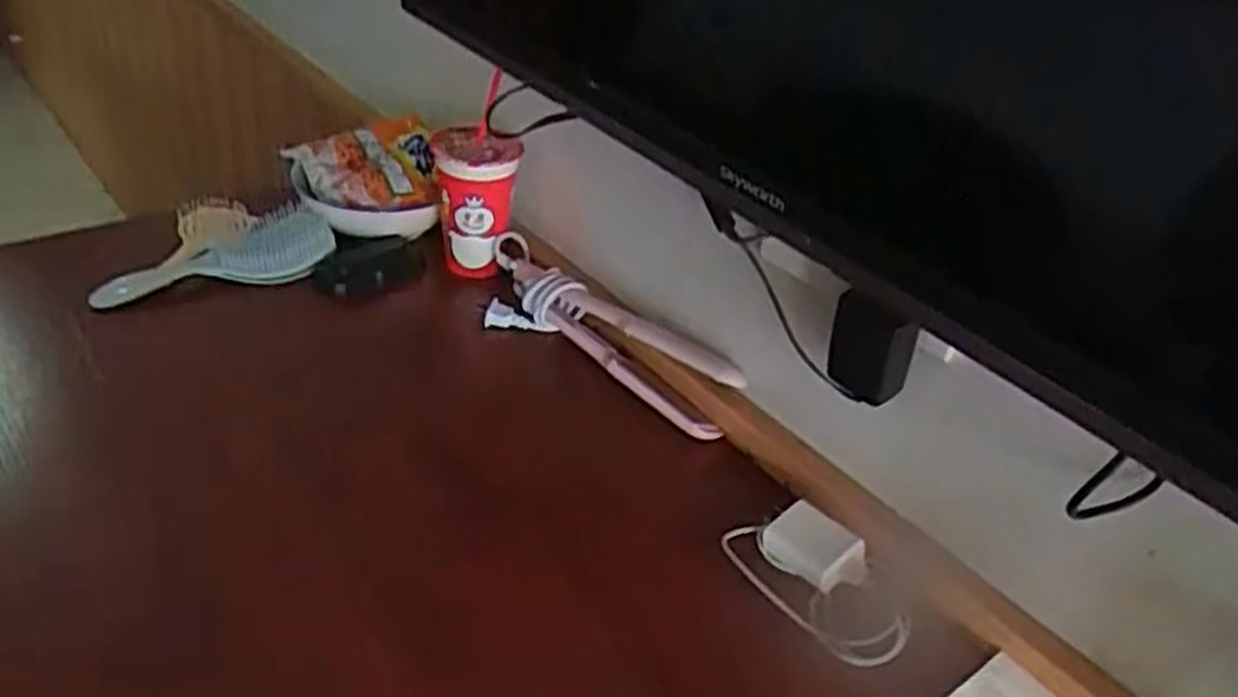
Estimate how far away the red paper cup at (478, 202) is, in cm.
94.1
